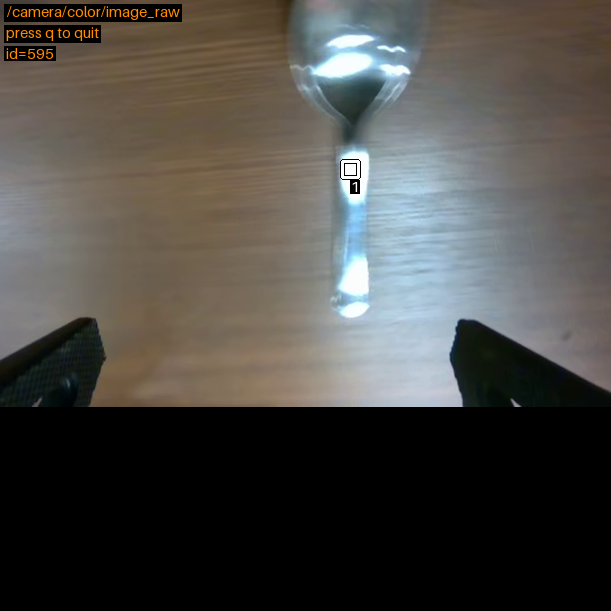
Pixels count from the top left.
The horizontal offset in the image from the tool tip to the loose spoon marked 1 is 0.036 metres right.
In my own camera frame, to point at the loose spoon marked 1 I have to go up.
